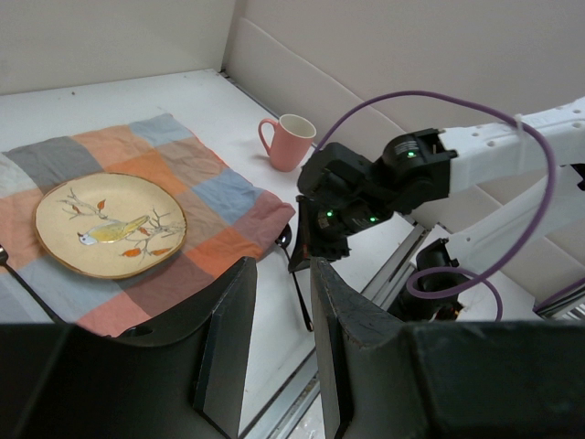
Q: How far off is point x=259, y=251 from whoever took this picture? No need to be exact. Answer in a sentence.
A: The distance from the camera to point x=259, y=251 comes out to 601 mm.
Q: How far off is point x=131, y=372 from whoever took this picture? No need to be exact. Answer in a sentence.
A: The distance from the camera to point x=131, y=372 comes out to 44 mm.
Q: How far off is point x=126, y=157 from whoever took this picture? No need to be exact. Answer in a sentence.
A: The distance from the camera to point x=126, y=157 comes out to 611 mm.
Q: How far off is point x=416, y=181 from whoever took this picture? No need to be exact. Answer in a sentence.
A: The distance from the camera to point x=416, y=181 comes out to 388 mm.
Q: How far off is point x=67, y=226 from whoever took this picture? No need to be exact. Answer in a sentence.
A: The distance from the camera to point x=67, y=226 comes out to 493 mm.
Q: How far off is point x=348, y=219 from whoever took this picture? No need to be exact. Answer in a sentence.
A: The distance from the camera to point x=348, y=219 comes out to 459 mm.
